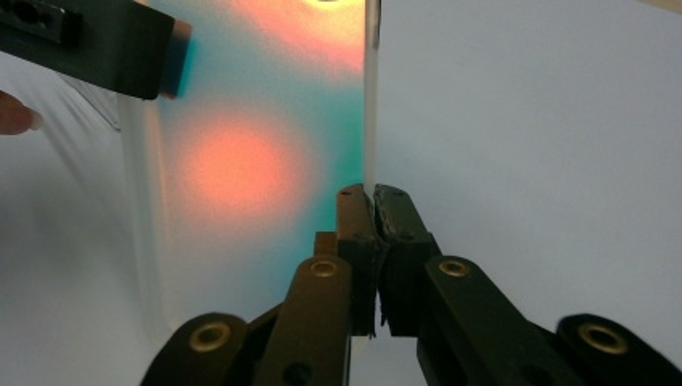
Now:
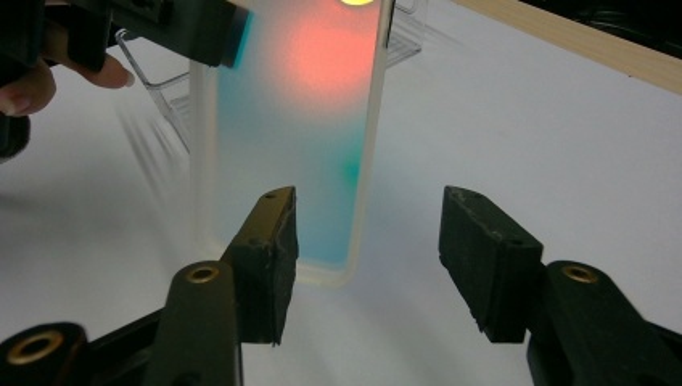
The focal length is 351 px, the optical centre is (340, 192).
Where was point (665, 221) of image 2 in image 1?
[631, 138]
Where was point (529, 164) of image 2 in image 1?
[492, 94]
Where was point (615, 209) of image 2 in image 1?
[582, 132]
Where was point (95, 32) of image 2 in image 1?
out of view
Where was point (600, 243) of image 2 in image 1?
[570, 170]
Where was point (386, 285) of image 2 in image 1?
hidden
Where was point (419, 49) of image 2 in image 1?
out of view
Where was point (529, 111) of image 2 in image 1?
[488, 36]
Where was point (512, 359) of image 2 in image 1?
hidden
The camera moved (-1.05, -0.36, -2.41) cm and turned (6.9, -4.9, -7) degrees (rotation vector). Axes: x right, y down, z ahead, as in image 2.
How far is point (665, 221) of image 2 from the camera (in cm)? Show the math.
Same point in image 1: (631, 138)
Lens distortion: small
Without the rotation = (631, 138) rotated by (-6.9, 4.9, 7) degrees = (686, 218)
Shift in x = 686 - 665 = 21 px
Pixels from centre = 686 - 340 = 346 px
Depth = (focal length × move right - pixels from centre × move ahead) / shift = (351 × (-1.05) - 346 × (-2.41)) / 21 = (-368.55 - (-833.86)) / 21 = 465.31 / 21 = 22.2 cm
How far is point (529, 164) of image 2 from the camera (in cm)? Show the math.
Same point in image 1: (492, 94)
Lens distortion: small
Without the rotation = (492, 94) rotated by (-6.9, 4.9, 7) degrees = (534, 156)
Shift in y = 156 - 164 = -8 px, too small to triangulate
Estimated depth ≈ 25.3 cm
